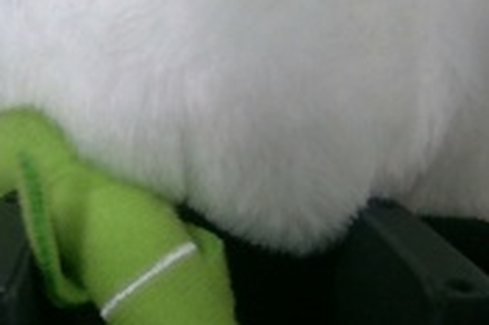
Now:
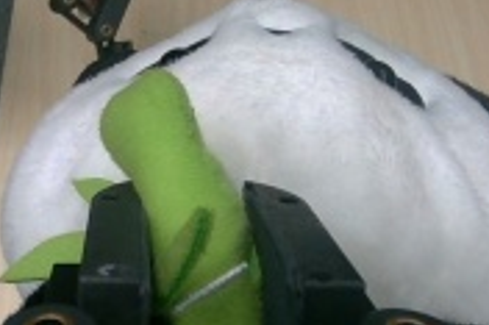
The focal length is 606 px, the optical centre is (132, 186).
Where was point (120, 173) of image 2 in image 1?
moved
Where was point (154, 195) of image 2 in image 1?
moved
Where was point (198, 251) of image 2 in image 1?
moved
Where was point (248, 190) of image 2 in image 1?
moved
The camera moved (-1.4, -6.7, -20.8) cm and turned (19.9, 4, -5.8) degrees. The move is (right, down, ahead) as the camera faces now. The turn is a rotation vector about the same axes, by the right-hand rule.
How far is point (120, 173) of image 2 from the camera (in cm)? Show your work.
In image 1: it moved, so can't triangulate
Depth by eye ≈ 11.5 cm
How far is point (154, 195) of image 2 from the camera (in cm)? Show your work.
In image 1: it moved, so can't triangulate
Depth by eye ≈ 9.4 cm
